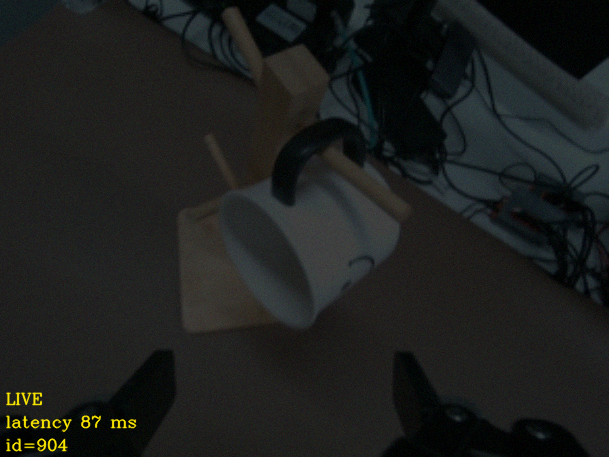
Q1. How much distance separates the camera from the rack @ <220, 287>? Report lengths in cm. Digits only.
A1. 46.2

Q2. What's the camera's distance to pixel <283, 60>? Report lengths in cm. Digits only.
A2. 18.2

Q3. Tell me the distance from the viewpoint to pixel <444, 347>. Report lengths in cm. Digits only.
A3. 50.6

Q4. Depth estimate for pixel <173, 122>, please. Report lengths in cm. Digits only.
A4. 54.5

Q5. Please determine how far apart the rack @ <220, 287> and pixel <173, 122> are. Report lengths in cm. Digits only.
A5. 25.9

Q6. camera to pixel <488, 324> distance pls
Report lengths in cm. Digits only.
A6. 53.4

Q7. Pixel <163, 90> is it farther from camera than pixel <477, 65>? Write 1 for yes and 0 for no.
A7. 0

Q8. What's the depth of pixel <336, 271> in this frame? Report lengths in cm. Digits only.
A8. 21.0

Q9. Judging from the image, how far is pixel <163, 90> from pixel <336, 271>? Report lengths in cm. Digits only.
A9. 48.0

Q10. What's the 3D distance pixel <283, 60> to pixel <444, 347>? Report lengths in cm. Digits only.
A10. 45.5

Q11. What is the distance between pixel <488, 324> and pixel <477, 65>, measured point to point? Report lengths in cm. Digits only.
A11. 52.8

